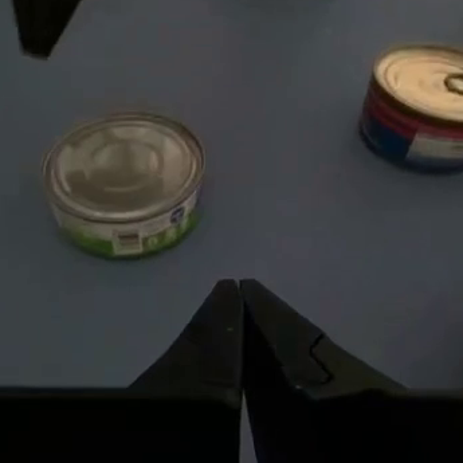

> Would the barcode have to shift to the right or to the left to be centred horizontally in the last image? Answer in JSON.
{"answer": "right"}
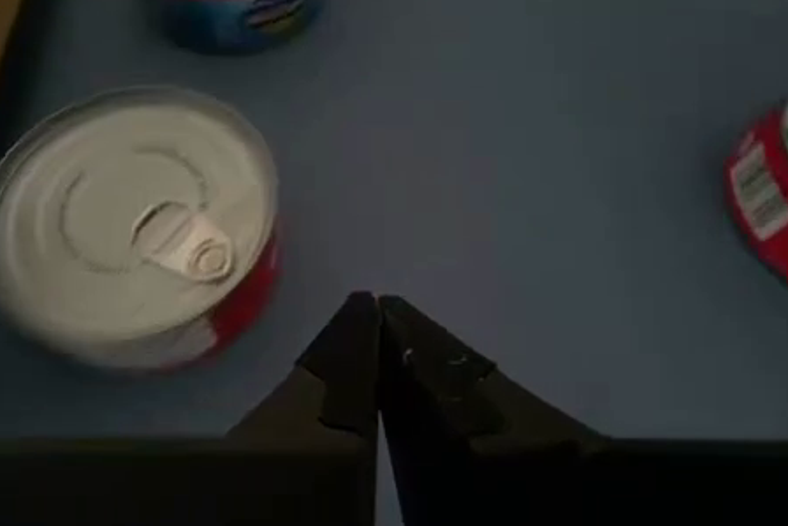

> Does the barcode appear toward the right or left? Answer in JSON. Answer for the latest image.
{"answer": "right"}
